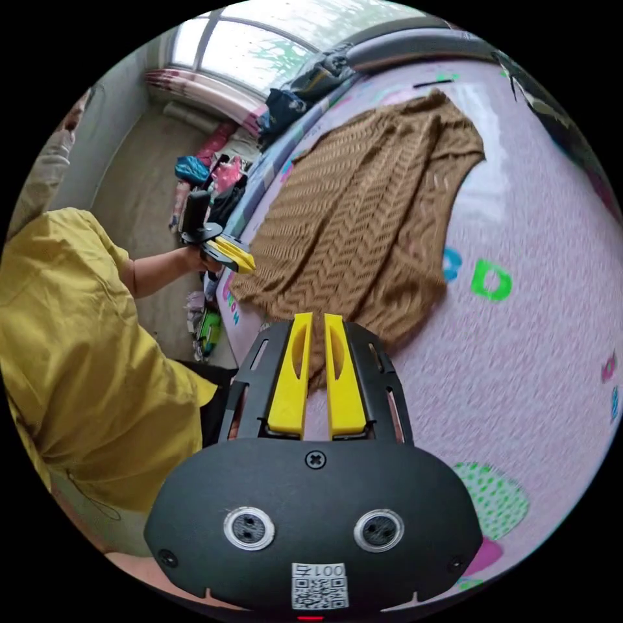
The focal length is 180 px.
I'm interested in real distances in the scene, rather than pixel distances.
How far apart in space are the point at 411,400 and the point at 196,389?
1.292ft

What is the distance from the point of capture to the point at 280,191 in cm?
52.2

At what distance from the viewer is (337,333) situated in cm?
10.0

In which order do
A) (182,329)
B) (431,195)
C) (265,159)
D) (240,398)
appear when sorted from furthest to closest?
(182,329), (265,159), (431,195), (240,398)

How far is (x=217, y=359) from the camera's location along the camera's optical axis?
225.6 cm

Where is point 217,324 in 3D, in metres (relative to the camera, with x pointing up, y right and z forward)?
(-0.088, -1.301, 2.325)

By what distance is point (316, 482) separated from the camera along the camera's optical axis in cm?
3.8

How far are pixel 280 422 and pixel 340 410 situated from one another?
23 mm

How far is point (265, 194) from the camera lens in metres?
0.644

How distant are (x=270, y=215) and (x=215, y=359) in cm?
232.5

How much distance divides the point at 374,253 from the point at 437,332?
0.118 metres

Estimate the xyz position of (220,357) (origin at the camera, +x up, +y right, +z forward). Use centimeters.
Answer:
(-49.8, -117.1, 214.9)

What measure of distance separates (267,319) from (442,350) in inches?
11.90

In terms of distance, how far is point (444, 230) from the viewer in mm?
155

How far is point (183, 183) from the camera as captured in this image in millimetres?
1401

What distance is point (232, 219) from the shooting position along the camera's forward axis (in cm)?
76.7

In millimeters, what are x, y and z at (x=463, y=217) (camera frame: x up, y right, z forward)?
(110, 164, 138)

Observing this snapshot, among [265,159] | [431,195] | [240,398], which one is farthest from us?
[265,159]

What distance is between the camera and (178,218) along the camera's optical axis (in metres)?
1.547

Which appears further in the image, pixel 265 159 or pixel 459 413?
pixel 265 159

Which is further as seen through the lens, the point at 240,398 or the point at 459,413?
the point at 459,413

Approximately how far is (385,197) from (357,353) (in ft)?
0.771

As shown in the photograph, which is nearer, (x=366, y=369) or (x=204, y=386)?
(x=366, y=369)
